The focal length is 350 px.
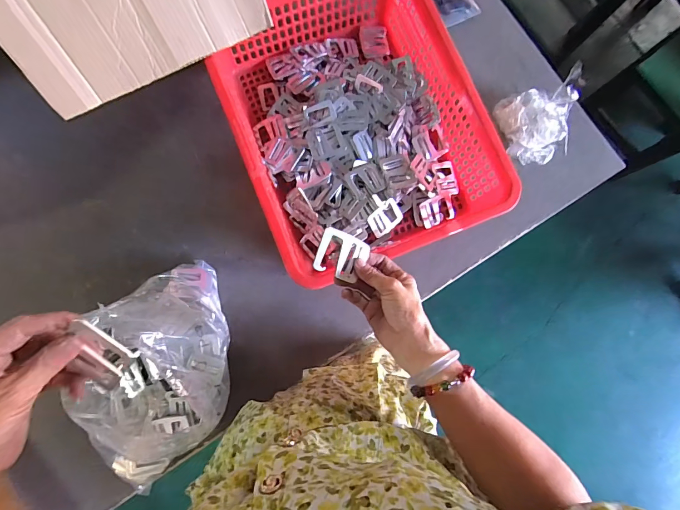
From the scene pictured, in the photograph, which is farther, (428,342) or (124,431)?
(124,431)

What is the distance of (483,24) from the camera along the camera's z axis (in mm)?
698

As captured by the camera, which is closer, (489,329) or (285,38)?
(285,38)

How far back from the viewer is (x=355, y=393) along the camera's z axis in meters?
0.436

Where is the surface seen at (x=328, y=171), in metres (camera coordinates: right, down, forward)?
(-0.021, -0.144, 0.612)

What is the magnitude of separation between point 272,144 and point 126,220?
29.6 cm

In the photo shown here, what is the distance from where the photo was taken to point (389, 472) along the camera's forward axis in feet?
0.782

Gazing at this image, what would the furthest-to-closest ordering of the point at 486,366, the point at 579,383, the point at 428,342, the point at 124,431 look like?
the point at 486,366 → the point at 579,383 → the point at 124,431 → the point at 428,342

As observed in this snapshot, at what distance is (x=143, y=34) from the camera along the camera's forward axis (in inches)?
20.24

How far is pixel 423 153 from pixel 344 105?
163mm

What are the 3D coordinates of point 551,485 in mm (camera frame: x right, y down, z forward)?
(184, 200, 309)

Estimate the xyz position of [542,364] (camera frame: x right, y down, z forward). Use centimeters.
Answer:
(92.8, 50.2, 162.8)

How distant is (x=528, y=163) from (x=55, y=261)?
34.48 inches

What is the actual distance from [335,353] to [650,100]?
130.8 centimetres

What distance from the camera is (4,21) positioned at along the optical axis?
1.516 ft

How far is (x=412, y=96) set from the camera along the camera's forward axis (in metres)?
0.655

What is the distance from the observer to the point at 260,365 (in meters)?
0.622

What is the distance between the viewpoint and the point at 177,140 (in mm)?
659

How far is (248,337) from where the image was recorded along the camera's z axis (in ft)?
2.045

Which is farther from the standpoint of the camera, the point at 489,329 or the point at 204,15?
the point at 489,329

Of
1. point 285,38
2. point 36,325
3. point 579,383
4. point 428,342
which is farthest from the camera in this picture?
point 579,383

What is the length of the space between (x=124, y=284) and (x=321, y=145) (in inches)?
16.64

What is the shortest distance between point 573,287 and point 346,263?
4.701ft
